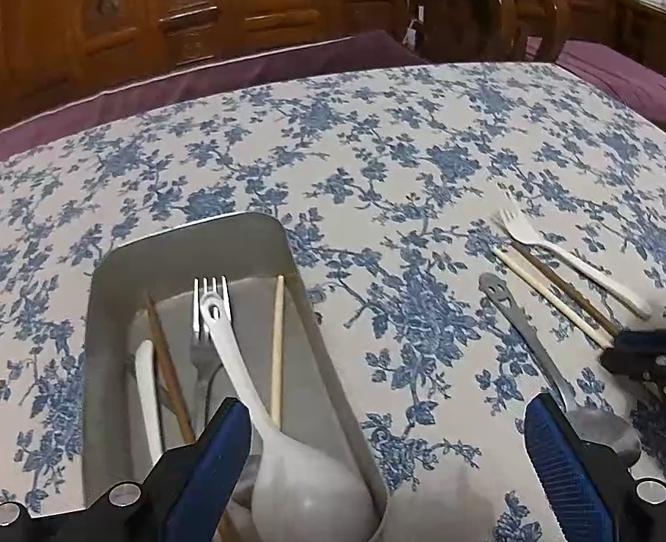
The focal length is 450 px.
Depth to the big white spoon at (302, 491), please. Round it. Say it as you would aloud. eighteen centimetres
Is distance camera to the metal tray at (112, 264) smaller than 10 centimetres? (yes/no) no
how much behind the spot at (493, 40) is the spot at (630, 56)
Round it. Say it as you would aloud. forty-five centimetres
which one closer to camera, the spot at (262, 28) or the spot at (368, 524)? the spot at (368, 524)
